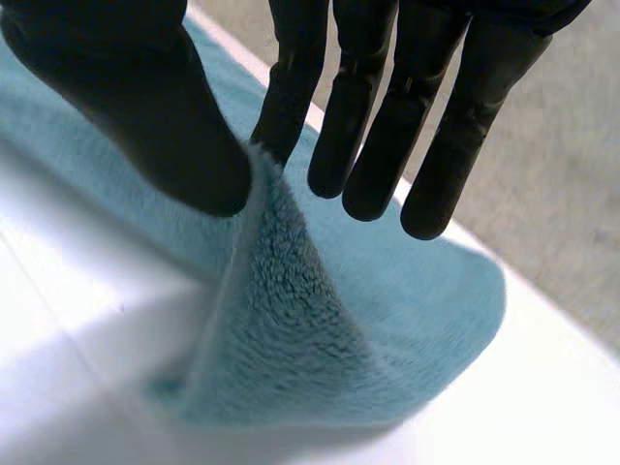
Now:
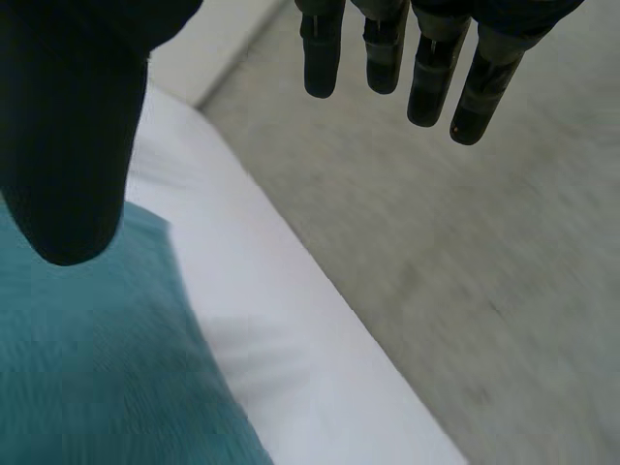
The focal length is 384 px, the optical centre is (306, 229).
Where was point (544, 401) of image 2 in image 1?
[518, 149]
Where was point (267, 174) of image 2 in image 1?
[233, 18]
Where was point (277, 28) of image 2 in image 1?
out of view
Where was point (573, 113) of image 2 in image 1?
out of view
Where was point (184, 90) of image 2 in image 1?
out of view
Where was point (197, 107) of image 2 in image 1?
out of view
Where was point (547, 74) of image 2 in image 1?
out of view
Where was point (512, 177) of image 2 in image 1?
out of view
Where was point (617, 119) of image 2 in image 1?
out of view
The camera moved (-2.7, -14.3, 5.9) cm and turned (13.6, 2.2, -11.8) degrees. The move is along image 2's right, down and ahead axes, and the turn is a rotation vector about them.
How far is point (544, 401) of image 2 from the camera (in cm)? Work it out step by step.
Match in image 1: (518, 149)
Lens distortion: small
Without the rotation = (518, 149) rotated by (-13.6, -2.2, 11.8) degrees = (500, 283)
Parallax in y = 283 − 401 = -118 px
Pixels from centre = 283 − 229 = 54 px
Depth = (focal length × move down − pixels from centre × move ahead) ÷ parallax = (384 × (-14.3) − 54 × 5.9) ÷ (-118) = (-5491.2 − 318.6) ÷ (-118) = -5809.8 ÷ (-118) = 49.2 cm
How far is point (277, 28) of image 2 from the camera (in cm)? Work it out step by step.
Match in image 1: out of view, so can't triangulate
Depth ≈ 79.7 cm
